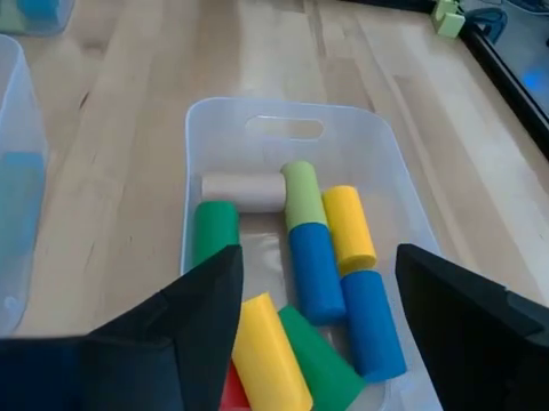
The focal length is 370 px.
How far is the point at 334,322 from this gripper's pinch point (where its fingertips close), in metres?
0.137

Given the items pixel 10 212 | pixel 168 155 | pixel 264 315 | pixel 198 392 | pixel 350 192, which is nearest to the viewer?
pixel 198 392

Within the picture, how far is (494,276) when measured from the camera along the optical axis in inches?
11.56

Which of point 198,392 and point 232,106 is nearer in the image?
point 198,392

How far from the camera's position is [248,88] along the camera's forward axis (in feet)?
1.311

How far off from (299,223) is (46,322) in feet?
0.553

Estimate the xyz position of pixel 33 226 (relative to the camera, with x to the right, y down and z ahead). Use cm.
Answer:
(-16.3, 1.4, 25.5)

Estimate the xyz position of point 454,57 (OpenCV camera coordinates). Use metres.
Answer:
(0.256, -0.211, 0.522)

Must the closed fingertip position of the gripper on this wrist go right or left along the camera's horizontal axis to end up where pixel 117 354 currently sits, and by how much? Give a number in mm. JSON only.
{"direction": "left", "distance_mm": 31}

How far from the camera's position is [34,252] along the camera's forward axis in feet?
0.820

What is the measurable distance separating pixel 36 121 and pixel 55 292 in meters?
0.130

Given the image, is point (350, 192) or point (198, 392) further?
point (350, 192)

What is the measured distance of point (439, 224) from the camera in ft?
1.047

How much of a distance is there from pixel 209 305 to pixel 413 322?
0.052m

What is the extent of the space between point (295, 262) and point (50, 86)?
29.1 cm

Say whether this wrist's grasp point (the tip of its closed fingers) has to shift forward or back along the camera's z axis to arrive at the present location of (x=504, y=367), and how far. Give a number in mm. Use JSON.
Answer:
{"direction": "back", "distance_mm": 47}

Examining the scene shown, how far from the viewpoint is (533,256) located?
313 millimetres

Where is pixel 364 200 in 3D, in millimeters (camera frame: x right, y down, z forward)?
(73, -4, 300)

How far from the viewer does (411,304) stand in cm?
9.4

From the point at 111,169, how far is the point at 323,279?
192mm

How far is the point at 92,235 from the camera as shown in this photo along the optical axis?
26.4cm

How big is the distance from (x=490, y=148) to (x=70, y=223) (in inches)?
16.11

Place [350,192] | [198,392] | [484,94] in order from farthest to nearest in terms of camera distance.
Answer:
[484,94]
[350,192]
[198,392]

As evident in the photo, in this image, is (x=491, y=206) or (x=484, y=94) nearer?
(x=491, y=206)

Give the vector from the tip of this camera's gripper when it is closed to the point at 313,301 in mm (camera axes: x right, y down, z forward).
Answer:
(11, 39, 117)

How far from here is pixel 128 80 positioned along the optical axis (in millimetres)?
377

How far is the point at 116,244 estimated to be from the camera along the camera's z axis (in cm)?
26.3
